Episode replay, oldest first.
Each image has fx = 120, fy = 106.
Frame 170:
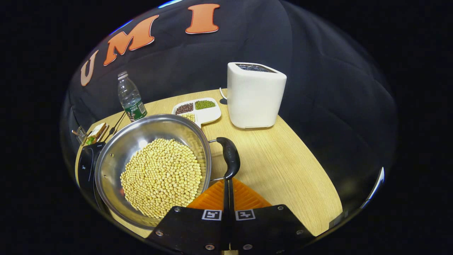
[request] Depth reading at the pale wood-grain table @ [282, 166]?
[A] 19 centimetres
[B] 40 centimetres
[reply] A
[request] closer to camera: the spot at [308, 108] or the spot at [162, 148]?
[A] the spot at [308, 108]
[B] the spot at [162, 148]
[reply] B
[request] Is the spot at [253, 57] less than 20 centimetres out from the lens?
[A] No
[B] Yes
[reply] A
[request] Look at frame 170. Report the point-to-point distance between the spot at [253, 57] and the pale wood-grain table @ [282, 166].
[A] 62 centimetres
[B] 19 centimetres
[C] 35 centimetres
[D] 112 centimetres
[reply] A
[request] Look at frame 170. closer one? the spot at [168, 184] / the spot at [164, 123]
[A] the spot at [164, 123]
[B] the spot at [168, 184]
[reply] B
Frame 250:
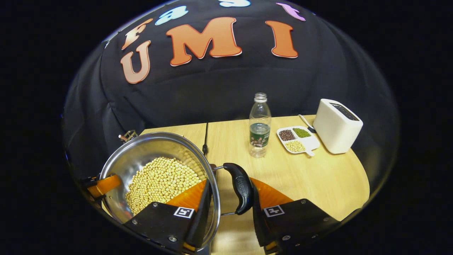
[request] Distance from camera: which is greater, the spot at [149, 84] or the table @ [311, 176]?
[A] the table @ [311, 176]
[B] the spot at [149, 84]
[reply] B
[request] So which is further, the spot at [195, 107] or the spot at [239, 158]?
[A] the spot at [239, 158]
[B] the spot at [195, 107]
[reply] B
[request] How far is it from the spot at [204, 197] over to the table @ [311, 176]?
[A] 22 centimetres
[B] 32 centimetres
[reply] B
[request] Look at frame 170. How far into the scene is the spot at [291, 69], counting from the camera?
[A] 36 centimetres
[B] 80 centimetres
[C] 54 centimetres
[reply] C
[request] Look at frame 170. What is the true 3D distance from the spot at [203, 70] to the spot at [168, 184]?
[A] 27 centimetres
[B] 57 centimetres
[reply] B
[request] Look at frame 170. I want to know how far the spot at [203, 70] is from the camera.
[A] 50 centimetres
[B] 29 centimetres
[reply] A
